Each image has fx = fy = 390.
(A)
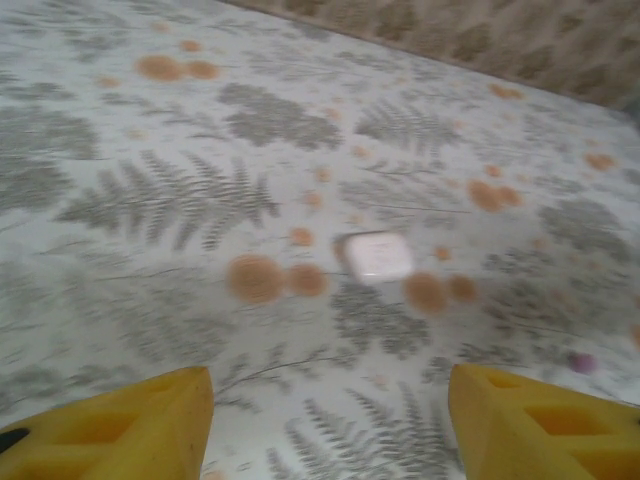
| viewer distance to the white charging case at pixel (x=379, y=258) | 0.311 m. |
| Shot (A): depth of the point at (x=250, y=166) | 0.345 m. |
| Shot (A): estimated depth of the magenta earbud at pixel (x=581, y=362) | 0.342 m. |
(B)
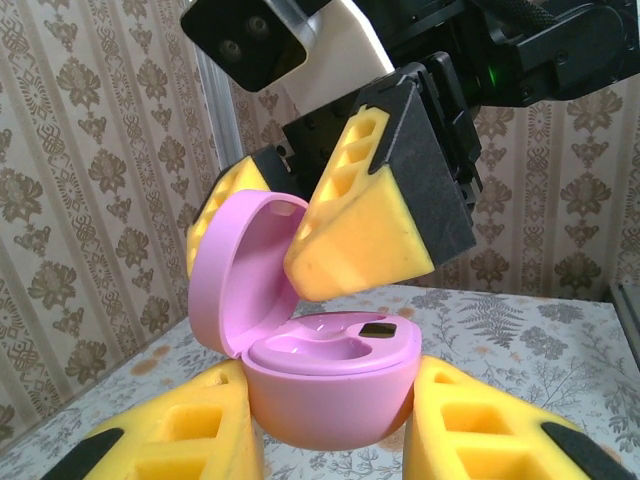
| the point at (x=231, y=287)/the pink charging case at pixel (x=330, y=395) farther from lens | The point at (x=231, y=287). |
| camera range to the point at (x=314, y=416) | 0.076 m. |
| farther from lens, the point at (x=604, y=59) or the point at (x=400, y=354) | The point at (x=604, y=59). |
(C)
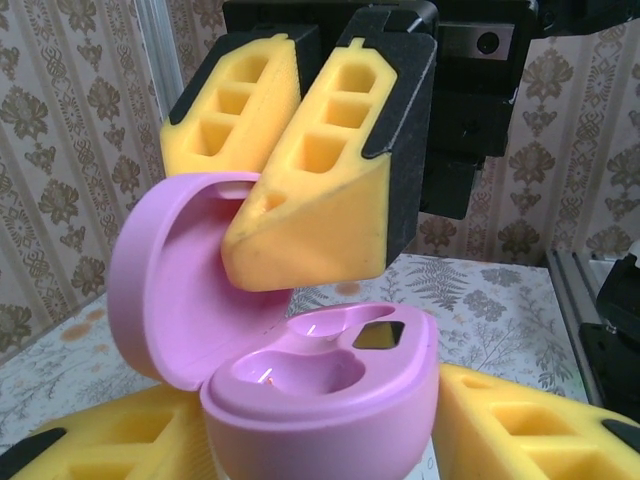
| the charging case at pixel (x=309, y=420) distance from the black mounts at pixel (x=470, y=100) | 0.105 m. |
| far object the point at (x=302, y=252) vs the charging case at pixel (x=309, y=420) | The point at (x=302, y=252). |
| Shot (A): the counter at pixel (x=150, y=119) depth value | 0.336 m. |
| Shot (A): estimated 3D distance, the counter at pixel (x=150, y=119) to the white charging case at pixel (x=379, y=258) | 0.230 m. |
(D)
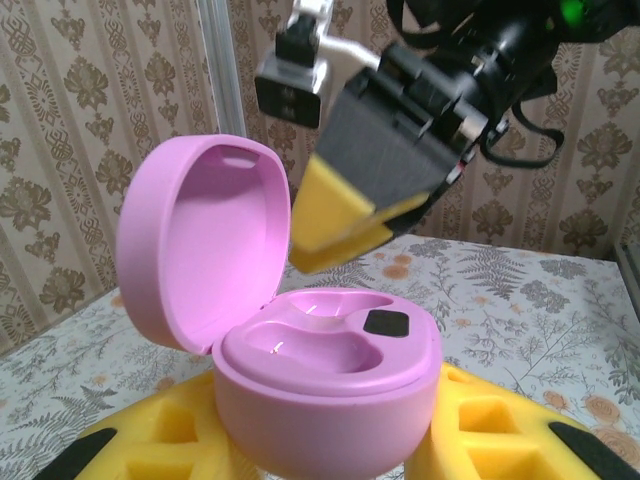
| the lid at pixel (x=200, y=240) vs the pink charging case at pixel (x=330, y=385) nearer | The pink charging case. |
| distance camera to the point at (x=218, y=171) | 0.084 m. |
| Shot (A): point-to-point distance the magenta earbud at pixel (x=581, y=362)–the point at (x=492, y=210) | 0.173 m. |
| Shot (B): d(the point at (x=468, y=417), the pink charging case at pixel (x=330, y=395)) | 0.027 m. |
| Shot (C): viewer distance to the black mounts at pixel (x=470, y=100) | 0.117 m. |
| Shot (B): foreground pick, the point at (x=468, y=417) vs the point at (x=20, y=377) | The point at (x=468, y=417). |
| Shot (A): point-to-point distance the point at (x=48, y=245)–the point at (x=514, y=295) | 0.383 m. |
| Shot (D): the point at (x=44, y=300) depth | 0.554 m. |
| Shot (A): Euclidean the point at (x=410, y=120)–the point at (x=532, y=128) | 0.232 m. |
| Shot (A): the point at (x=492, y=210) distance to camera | 0.432 m. |
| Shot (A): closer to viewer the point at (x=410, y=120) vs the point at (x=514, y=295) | The point at (x=514, y=295). |
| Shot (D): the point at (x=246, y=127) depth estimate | 0.842 m. |
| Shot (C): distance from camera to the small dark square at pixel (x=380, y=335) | 0.070 m. |
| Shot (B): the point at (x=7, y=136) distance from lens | 0.509 m. |
